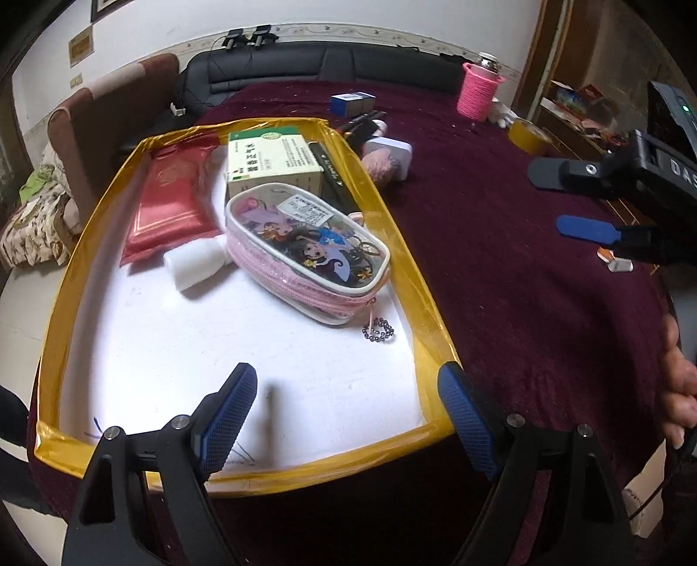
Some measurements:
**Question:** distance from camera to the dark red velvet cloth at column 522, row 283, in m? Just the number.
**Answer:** 0.207

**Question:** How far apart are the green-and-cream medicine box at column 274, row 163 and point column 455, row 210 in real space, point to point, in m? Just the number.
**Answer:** 0.181

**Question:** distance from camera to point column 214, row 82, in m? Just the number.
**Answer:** 1.000

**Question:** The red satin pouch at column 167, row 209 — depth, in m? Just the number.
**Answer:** 0.167

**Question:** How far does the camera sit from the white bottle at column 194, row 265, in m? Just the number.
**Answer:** 0.142

